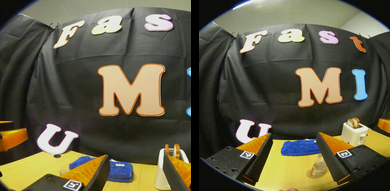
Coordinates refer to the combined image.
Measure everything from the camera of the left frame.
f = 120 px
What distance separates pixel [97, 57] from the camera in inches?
I'd estimate 28.4 inches.
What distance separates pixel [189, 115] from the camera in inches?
I'd estimate 16.6 inches.
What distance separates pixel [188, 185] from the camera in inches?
I'd estimate 1.5 inches.
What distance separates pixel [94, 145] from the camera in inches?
I'd estimate 27.7 inches.
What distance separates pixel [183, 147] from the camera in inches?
I'd estimate 15.9 inches.
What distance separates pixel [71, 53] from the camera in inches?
I'd estimate 33.2 inches.
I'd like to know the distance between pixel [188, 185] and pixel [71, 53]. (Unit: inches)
It's about 38.0 inches.
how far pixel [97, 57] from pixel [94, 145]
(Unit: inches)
25.8 inches
